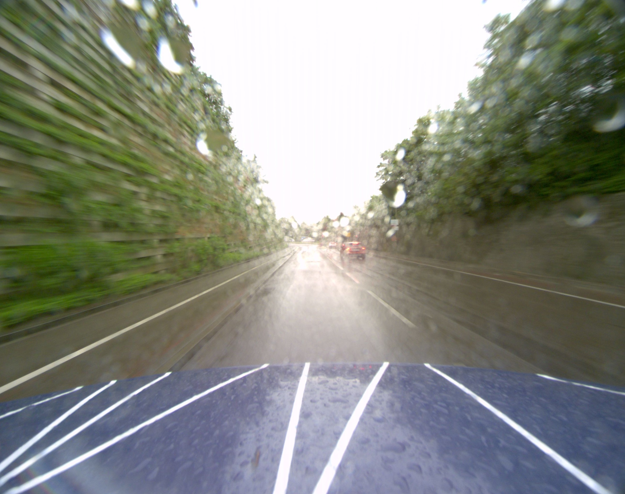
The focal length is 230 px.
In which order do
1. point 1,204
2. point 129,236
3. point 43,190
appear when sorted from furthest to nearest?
1. point 129,236
2. point 43,190
3. point 1,204

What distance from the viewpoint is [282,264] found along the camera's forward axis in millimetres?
16509

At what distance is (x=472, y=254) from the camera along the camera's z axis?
12504 mm

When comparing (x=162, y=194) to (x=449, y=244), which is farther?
(x=449, y=244)

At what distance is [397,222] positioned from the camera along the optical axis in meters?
25.6

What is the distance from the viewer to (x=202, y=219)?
12.7m

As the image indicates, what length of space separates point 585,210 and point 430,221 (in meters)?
11.1

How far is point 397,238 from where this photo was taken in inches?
1023

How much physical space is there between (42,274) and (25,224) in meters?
1.66

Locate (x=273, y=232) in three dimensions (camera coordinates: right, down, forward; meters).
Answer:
(-6.84, -2.44, 39.94)

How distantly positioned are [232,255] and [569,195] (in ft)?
52.8

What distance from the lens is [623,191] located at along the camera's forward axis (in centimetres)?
661

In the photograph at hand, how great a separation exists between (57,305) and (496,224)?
15.6 meters

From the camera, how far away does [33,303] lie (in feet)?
14.0

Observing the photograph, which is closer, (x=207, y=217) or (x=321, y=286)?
(x=321, y=286)

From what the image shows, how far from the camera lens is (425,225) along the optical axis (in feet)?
63.9

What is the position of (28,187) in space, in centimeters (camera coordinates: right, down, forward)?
(-616, -129, 493)

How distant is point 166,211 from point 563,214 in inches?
590

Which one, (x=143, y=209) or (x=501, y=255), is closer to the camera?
(x=143, y=209)

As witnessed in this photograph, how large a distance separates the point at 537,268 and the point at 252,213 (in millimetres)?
27019

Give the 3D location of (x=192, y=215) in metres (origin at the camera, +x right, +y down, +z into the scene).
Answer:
(-6.15, -1.61, 11.77)

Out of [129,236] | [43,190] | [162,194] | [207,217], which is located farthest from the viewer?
[207,217]

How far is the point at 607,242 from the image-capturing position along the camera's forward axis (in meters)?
6.66
